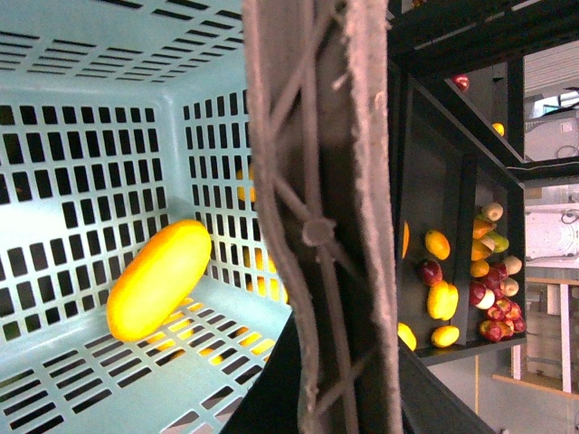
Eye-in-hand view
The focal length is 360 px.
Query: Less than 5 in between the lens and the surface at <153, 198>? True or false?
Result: False.
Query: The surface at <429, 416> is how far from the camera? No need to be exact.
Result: Around 2 in.
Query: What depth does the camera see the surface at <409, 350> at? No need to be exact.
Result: Around 3 in.
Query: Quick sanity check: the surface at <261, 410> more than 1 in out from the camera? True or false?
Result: True.
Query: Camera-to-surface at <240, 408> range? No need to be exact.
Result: Around 2 in.
